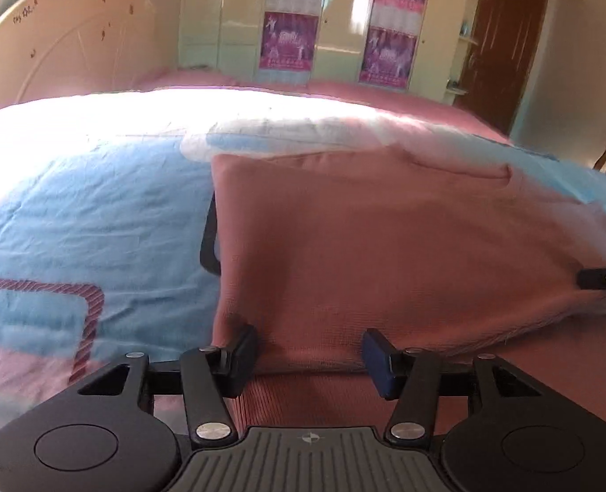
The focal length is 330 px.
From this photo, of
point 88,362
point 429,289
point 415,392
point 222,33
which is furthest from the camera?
point 222,33

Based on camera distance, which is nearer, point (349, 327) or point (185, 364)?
point (185, 364)

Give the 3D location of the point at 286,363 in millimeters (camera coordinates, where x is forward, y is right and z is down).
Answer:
(133, -7, 49)

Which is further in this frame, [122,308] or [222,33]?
[222,33]

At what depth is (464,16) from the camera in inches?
77.79

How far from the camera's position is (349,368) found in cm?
13.6

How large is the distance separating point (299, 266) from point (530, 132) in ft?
11.957

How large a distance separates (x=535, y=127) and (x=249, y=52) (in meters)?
2.799

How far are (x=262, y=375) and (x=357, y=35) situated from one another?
2484 millimetres

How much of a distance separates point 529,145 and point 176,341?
3703 mm

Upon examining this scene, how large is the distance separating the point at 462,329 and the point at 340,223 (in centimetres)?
9.3

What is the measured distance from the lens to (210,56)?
199.4 centimetres

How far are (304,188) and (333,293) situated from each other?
86mm

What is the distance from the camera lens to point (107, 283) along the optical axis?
5.72 inches

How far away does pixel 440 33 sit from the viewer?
198.1 cm

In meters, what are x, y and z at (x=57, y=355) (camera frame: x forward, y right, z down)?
(0.108, -0.106, 0.045)

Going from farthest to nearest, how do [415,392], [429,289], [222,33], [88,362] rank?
[222,33] > [429,289] > [88,362] > [415,392]

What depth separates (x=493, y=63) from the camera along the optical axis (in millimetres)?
2335

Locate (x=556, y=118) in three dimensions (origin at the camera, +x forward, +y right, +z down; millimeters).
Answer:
(2348, 2446, -1288)

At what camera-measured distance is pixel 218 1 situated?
1749 millimetres

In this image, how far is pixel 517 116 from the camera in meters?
2.722

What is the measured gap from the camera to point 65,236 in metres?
0.166
